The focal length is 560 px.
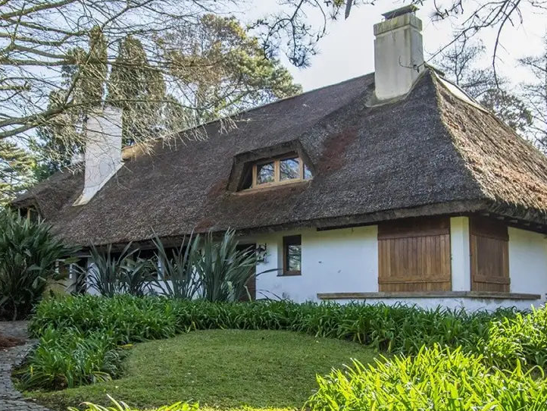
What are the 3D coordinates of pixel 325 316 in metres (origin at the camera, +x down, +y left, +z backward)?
(1.56, -0.73, -7.92)

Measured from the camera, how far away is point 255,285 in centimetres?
1306

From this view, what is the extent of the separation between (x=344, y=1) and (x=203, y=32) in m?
3.48

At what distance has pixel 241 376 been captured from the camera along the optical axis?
5.24 m

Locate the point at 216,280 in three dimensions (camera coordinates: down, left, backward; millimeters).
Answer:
(1345, 1027, -10186)

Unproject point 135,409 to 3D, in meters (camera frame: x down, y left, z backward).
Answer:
(1.41, 0.95, -3.92)

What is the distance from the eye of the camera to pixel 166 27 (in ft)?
27.0

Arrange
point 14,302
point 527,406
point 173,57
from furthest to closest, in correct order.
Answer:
point 14,302, point 173,57, point 527,406

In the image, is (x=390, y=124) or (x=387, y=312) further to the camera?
(x=390, y=124)

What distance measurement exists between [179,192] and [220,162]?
1.38m

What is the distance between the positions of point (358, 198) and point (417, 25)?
5004mm

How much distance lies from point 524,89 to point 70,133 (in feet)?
74.0

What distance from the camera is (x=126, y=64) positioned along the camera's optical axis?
8.63m

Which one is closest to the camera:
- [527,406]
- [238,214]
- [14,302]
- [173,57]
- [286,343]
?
[527,406]

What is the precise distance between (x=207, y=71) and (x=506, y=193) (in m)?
5.32

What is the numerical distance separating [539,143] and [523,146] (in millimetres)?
13204

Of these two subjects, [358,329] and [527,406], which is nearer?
[527,406]

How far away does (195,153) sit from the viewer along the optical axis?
16851mm

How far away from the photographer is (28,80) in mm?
8582

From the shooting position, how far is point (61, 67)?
944cm

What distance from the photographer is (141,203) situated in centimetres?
1547

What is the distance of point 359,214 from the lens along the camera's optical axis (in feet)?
32.7
